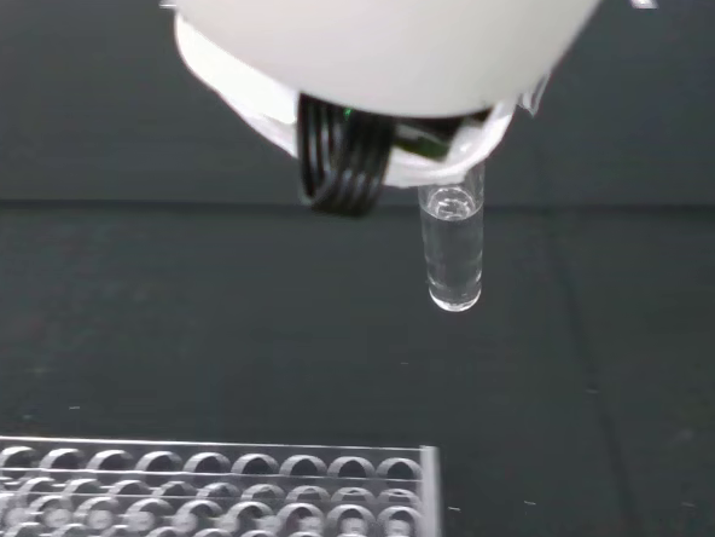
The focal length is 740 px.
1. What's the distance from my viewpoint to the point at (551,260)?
549 mm
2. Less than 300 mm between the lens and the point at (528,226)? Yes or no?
no
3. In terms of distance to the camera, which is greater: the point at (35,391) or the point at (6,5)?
the point at (6,5)
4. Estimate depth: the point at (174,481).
423 mm
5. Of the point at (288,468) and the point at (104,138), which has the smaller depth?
the point at (288,468)
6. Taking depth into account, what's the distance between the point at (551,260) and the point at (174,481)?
306 mm
